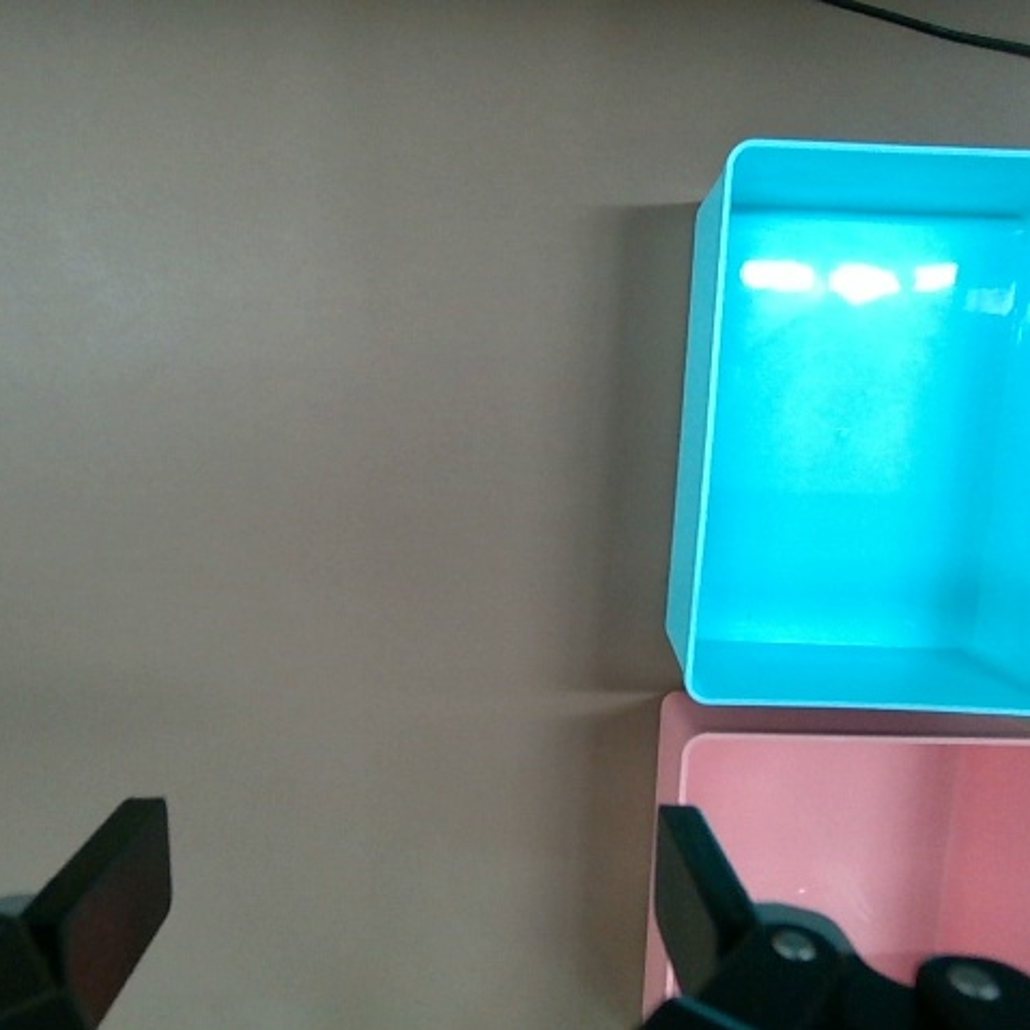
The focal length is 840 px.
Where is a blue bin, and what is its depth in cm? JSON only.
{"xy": [914, 321], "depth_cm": 55.9}
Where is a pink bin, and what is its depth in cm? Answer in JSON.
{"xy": [925, 839], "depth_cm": 60.2}
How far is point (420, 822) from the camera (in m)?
0.608
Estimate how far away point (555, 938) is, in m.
0.620
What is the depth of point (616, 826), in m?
0.607
